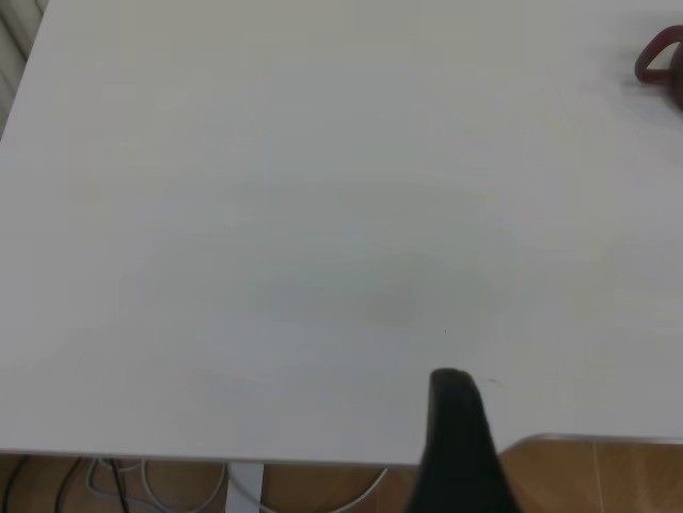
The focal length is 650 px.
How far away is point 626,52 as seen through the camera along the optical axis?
593 millimetres

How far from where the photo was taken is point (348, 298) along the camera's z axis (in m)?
0.48

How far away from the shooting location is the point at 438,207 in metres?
0.52

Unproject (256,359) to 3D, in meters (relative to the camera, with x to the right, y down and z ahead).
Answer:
(-0.065, 0.068, 0.465)

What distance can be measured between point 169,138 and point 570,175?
333 mm

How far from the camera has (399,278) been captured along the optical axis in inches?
19.40

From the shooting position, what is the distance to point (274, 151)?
546 mm

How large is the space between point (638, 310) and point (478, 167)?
16.5 centimetres

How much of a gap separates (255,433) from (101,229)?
0.20 meters

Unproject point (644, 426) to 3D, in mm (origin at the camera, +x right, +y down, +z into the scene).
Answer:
(196, 108, 439)

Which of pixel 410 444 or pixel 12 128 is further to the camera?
pixel 12 128

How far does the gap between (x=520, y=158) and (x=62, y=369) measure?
38.6 centimetres

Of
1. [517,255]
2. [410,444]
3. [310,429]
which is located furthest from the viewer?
[517,255]

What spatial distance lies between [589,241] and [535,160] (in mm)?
82

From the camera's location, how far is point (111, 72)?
0.58 m

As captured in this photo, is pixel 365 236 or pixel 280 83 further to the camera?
pixel 280 83

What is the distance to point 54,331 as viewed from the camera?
18.70 inches

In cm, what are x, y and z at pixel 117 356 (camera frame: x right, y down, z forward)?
(-16.4, 6.5, 46.6)

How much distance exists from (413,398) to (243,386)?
0.36 metres

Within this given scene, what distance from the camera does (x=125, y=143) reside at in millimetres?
549

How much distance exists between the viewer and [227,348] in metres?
0.47

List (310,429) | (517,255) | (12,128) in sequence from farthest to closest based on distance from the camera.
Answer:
(12,128)
(517,255)
(310,429)

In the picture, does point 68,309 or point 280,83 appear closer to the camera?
point 68,309
